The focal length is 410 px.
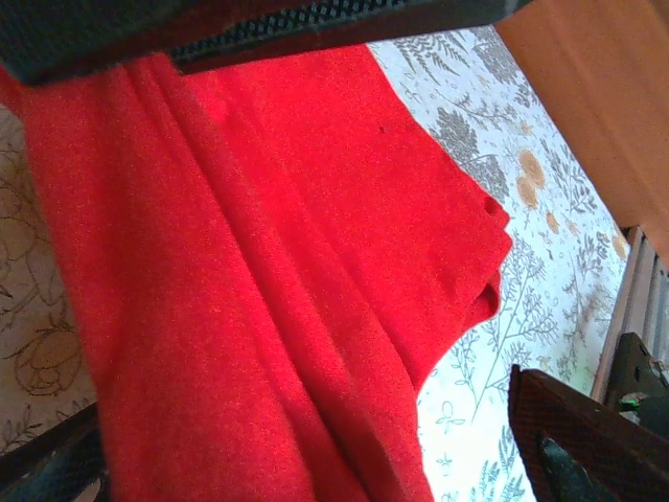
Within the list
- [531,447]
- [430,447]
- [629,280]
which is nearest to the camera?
[531,447]

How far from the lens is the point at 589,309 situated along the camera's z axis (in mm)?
345

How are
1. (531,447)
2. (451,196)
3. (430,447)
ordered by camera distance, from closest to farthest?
(531,447), (430,447), (451,196)

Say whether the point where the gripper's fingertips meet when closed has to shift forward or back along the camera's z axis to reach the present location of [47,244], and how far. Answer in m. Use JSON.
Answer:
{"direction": "forward", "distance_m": 0.033}

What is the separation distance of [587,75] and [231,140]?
0.458 metres

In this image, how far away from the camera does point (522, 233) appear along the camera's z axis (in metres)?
0.320

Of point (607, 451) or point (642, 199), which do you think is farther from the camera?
point (642, 199)

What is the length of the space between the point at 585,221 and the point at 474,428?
30.1 centimetres

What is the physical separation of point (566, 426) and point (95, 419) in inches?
3.24

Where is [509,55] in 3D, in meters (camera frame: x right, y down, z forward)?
(0.196, -0.217, 0.453)

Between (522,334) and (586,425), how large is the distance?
8.72 inches

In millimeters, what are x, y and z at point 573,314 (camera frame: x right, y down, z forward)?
(191, 51, 324)

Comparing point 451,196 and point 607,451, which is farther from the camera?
point 451,196

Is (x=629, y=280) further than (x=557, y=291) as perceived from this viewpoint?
Yes

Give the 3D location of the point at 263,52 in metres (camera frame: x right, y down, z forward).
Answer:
(-0.012, -0.032, 0.067)

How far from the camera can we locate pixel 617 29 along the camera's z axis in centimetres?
42.5

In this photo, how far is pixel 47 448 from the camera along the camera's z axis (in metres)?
0.060

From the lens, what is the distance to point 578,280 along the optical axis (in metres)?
0.353

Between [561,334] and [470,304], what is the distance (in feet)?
0.395

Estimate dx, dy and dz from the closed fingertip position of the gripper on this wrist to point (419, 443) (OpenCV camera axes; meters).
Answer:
(0.034, 0.048, 0.074)

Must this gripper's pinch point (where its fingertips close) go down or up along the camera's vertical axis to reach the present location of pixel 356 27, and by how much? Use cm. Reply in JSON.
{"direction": "up", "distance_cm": 6.6}

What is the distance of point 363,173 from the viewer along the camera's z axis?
22.4 cm

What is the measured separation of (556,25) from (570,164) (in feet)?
0.515

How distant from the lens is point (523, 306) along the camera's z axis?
0.283m

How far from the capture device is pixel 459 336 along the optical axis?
0.215m

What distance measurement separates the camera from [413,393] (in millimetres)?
177

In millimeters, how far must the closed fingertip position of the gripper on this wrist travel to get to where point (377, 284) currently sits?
102
